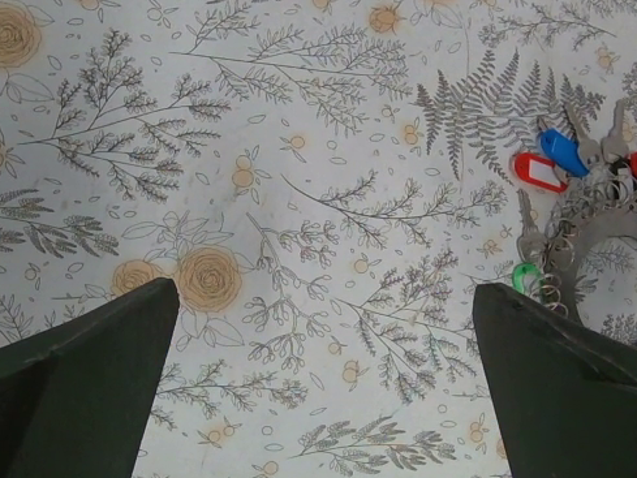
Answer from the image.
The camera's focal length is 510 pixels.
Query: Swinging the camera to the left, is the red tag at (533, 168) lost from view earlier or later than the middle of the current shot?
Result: Earlier
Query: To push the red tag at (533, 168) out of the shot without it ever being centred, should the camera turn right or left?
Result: Left
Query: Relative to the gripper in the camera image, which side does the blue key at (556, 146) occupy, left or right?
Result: Right
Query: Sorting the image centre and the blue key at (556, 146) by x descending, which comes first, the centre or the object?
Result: The object
